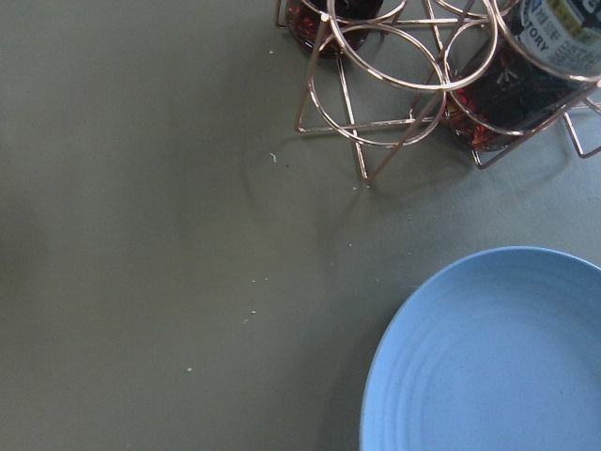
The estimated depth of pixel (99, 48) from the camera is 12.1 inches.
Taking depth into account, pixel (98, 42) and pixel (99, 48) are 0.2 inches apart.
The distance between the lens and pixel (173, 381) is 10.1 inches.
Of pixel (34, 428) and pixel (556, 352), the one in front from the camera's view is pixel (34, 428).
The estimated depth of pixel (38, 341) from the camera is 9.9 inches.
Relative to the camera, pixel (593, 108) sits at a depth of 14.1 inches.
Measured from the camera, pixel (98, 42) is 12.2 inches away.
